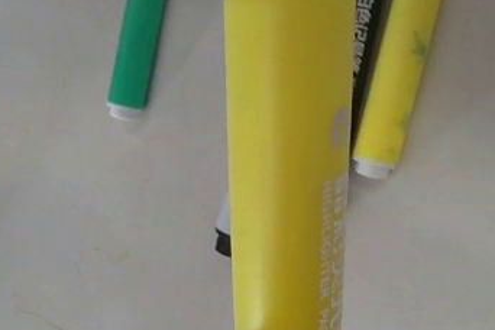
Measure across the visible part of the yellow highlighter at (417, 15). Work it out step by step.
Actual size: about 1.4 cm
Endpoints: (391, 9), (435, 20)
Apparent size = sqrt((435 - 391)^2 + (20 - 9)^2) = 45 px
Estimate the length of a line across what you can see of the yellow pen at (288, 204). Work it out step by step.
Actual size: about 1.5 cm
Endpoints: (232, 204), (345, 204)
Apparent size = 345 - 232 = 113 px
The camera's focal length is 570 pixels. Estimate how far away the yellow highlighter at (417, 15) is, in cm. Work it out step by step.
Distance = focal length * actual size / apparent size = 570 * 1.4 / 45 = 17.7 cm
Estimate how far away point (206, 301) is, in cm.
23.9
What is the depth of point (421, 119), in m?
0.192
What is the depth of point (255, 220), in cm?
7.1
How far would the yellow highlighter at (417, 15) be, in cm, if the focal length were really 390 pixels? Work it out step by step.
Distance = focal length * actual size / apparent size = 390 * 1.4 / 45 = 12.1 cm
